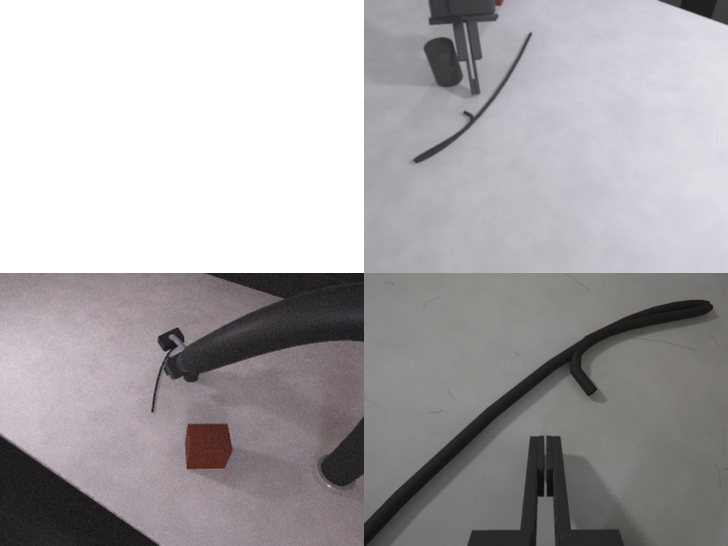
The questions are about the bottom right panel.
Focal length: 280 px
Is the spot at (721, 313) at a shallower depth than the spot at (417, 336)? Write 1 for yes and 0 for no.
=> 0
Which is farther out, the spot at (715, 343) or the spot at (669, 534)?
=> the spot at (715, 343)
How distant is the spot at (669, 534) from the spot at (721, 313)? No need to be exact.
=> 6in
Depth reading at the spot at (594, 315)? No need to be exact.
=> 6in
